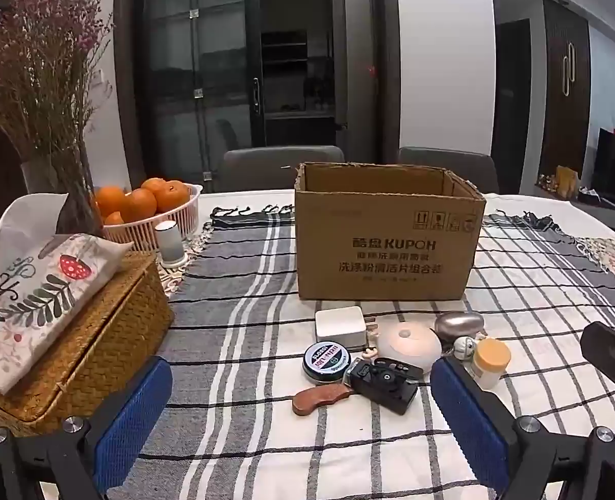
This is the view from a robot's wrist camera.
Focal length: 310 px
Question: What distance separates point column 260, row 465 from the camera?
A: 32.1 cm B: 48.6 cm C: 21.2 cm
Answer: C: 21.2 cm

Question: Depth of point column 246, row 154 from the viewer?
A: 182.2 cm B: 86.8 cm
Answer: B: 86.8 cm

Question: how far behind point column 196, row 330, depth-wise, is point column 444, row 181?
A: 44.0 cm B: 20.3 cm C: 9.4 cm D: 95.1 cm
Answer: C: 9.4 cm

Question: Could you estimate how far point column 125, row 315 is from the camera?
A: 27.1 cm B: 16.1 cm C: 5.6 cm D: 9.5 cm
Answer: A: 27.1 cm

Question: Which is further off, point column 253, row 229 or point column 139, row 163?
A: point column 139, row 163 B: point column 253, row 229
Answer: A: point column 139, row 163

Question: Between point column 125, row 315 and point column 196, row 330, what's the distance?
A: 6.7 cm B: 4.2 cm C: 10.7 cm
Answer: C: 10.7 cm

